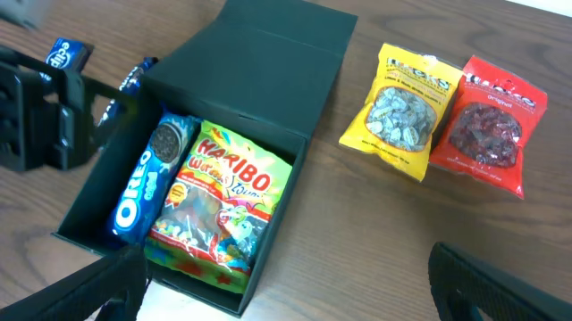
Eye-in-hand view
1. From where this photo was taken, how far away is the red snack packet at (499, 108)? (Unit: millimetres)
357 mm or so.
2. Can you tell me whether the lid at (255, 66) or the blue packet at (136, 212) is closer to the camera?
The blue packet, I think.
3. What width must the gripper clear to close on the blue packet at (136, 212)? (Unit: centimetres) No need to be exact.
I'd estimate 4 cm.
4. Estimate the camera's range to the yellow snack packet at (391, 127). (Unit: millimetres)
About 357 mm.
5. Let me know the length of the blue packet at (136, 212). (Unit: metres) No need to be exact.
Around 0.15 m long.
